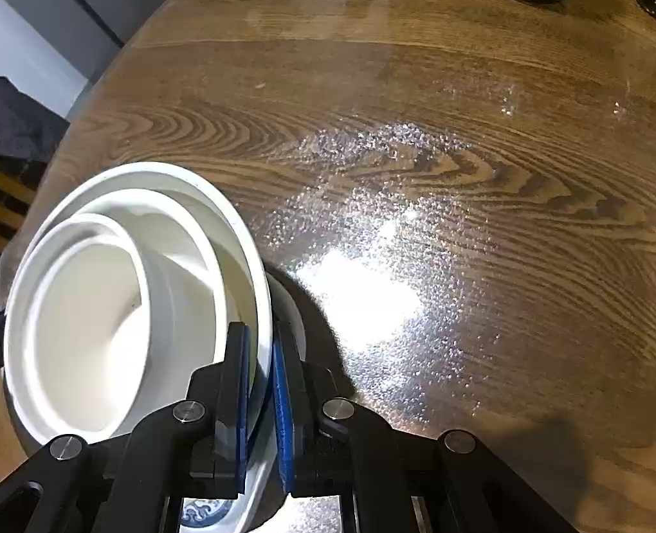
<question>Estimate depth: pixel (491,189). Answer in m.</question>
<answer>0.184 m</answer>
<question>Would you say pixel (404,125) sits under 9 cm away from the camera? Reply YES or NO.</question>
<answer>NO</answer>
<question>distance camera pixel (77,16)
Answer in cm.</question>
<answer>97.1 cm</answer>
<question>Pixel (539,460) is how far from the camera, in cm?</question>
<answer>14.3 cm</answer>
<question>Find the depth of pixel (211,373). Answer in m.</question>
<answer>0.093 m</answer>
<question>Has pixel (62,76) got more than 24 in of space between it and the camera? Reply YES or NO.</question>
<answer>YES</answer>
